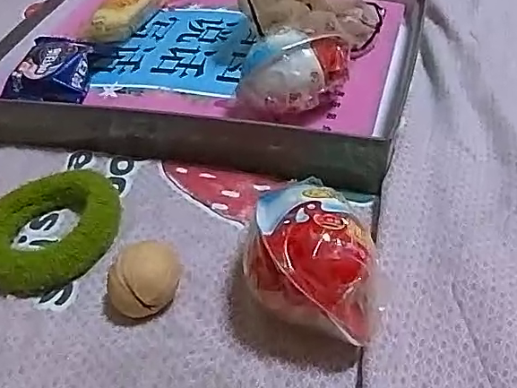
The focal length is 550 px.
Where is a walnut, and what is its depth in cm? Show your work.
Pixel: (142, 277)
Endpoints: (144, 241), (144, 321)
Size in pixels = 321 - 241 = 80 px
Real size ~ 3.3 cm
Distance from the camera = focal length * real size / size in pixels = 550 * 3.3 / 80 = 22.7 cm
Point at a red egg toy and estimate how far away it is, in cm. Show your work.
Pixel: (311, 261)
Endpoints: (300, 325), (334, 190)
Size in pixels = sqrt((334 - 300)**2 + (325 - 190)**2) = 139 px
Real size ~ 5.3 cm
Distance from the camera = focal length * real size / size in pixels = 550 * 5.3 / 139 = 21.0 cm
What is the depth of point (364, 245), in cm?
20.4
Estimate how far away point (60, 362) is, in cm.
20.8
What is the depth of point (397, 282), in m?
0.24
